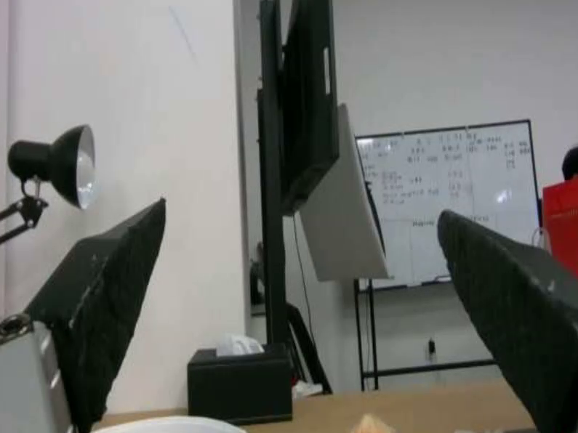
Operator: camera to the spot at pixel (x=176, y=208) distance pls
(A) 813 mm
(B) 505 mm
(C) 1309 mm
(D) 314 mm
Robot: (A) 813 mm
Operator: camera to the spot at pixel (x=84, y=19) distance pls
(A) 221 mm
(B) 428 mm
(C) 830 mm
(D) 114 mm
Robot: (C) 830 mm
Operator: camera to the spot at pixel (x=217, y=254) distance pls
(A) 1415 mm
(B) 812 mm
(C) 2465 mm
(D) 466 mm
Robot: (B) 812 mm
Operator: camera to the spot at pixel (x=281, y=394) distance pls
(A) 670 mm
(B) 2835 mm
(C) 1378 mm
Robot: (A) 670 mm
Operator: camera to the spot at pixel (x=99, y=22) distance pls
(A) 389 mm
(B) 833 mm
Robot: (B) 833 mm
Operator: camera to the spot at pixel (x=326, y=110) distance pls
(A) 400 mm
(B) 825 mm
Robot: (B) 825 mm
